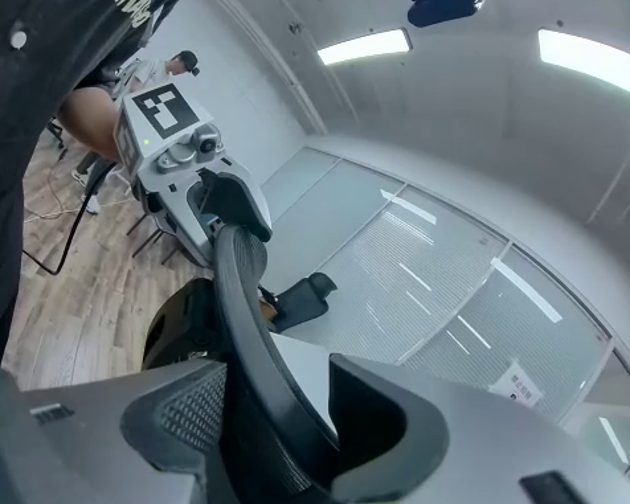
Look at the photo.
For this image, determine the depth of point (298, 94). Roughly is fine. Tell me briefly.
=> Point (298, 94) is at a depth of 2.5 m.
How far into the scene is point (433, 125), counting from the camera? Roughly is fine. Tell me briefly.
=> The distance between the lens and point (433, 125) is 2.0 m.
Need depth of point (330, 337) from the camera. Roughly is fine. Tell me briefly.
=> The depth of point (330, 337) is 1.5 m.
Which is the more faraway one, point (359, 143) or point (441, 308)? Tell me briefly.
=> Between point (441, 308) and point (359, 143), the one that lies farther from the camera is point (359, 143).
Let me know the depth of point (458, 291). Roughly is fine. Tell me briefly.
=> Point (458, 291) is at a depth of 1.2 m.
